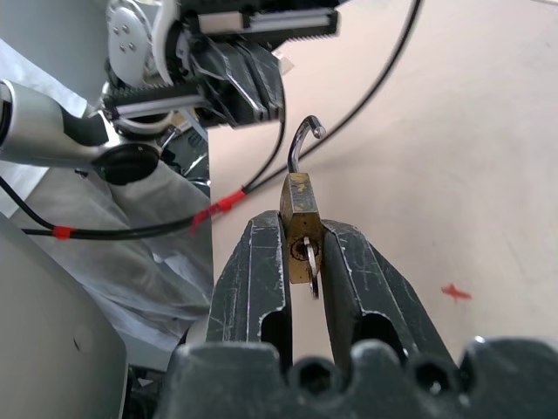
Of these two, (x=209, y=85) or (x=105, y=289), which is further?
(x=105, y=289)

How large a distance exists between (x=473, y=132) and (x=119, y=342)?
1.112ft

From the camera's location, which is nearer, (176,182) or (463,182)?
(463,182)

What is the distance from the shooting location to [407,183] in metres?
0.257

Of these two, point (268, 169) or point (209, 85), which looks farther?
point (268, 169)

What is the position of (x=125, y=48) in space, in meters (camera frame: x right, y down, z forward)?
(-0.109, -0.118, 0.251)

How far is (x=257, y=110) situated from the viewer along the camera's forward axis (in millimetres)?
152

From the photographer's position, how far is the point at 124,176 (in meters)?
0.344

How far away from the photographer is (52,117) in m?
0.297

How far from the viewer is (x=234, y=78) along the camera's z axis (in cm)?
14.9

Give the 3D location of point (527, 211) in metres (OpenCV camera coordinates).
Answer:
(0.148, 0.001, 0.198)

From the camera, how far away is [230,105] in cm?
16.3

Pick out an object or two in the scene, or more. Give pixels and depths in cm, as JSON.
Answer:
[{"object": "small silver key", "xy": [311, 257], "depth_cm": 8.8}, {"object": "brass padlock", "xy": [298, 205], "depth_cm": 9.2}]

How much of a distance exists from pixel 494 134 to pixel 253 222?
0.233m

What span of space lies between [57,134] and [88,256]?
0.374 meters

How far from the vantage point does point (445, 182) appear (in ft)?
0.787

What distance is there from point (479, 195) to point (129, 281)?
2.092ft

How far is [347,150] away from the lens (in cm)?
31.6
